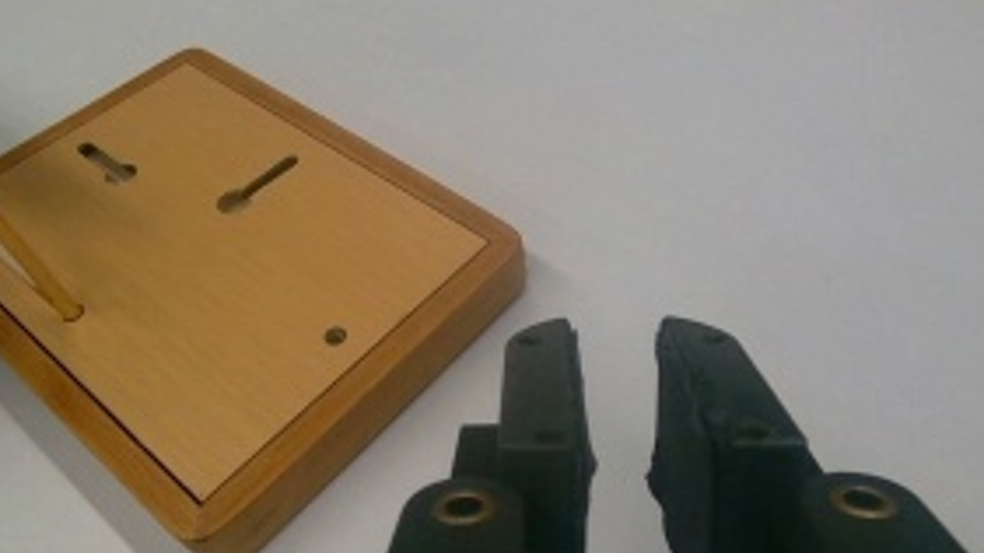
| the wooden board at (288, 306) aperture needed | 120 mm. |
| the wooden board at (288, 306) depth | 213 mm. |
